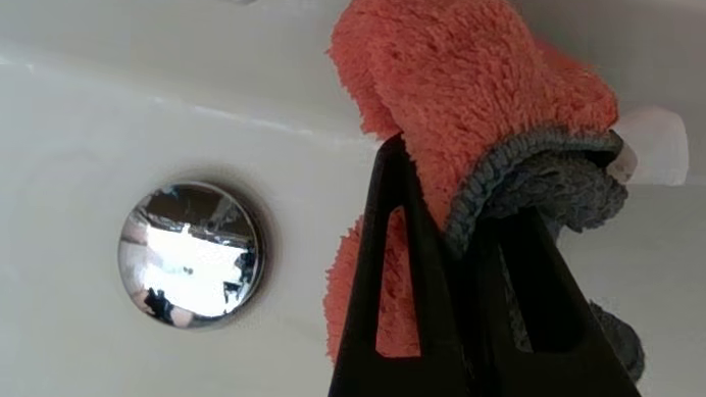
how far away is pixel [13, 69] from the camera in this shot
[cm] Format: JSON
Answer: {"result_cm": 34.5}
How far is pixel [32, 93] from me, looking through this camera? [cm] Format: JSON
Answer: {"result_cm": 34.5}
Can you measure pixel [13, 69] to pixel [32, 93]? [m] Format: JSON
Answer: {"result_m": 0.015}
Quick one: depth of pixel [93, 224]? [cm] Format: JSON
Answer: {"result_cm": 34.1}
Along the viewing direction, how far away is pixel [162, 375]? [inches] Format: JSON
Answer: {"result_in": 13.2}
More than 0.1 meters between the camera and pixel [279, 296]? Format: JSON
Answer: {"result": true}
